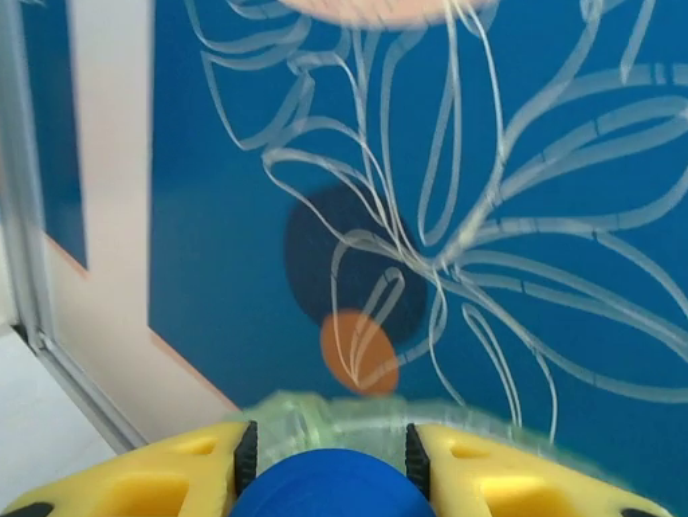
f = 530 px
Of the spot at pixel (512, 198) and the spot at pixel (43, 0), which lies nearer to the camera? The spot at pixel (512, 198)
camera to the blue patterned wall at (570, 207) distance pls
Round it. 23 cm
So how far away from us is the spot at pixel (314, 125) in this picture? Round it. 30 cm
What's the distance from my viewpoint to the spot at pixel (648, 469)? Round it. 24 cm
Which is closer to where the photo was taken from, the spot at pixel (512, 395) or the spot at pixel (657, 288)? The spot at pixel (657, 288)
Quick one: depth of the spot at pixel (403, 14)? Round it. 25 cm
Estimate the distance that separates the blue patterned wall at (570, 207) and the spot at pixel (314, 125). Round it. 15 cm
